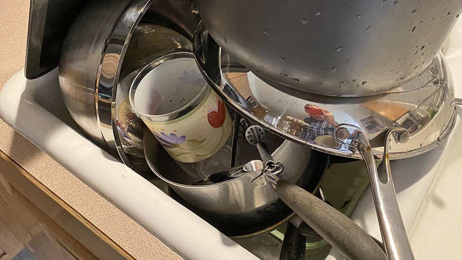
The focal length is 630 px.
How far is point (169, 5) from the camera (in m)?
0.730
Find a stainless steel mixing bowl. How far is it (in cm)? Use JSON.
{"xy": [121, 61], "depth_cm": 62.7}
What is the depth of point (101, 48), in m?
0.629
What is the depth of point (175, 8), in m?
0.739
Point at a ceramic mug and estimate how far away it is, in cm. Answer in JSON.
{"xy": [180, 108], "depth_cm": 66.4}
